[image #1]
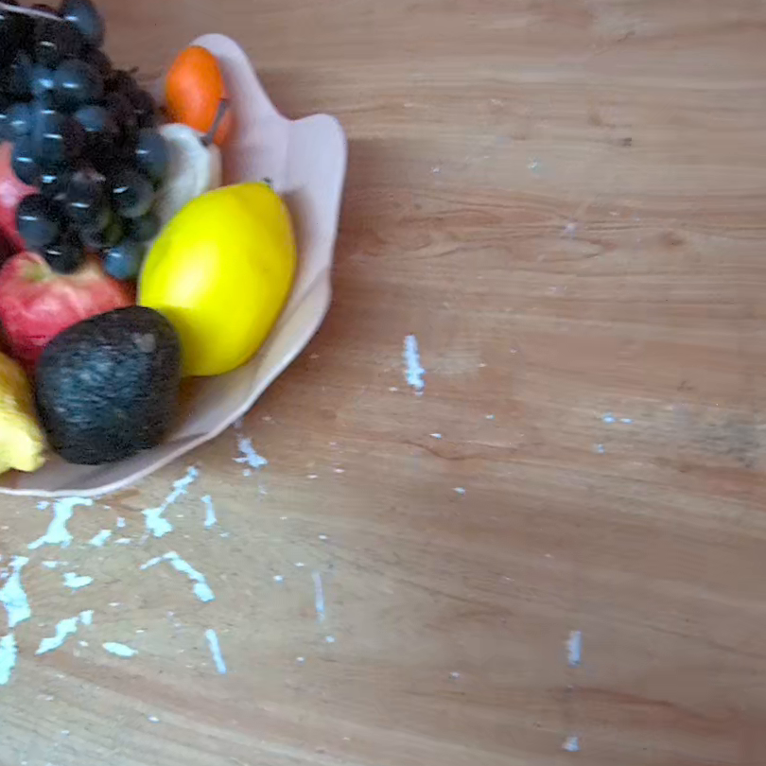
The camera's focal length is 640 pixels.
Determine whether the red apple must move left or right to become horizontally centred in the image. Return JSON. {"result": "right"}
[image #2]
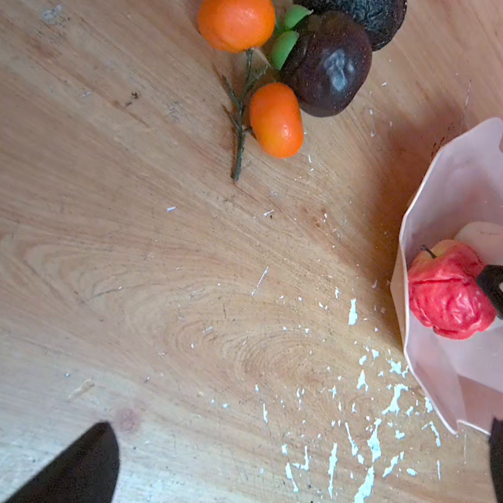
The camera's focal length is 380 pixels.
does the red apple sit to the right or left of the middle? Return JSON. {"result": "right"}
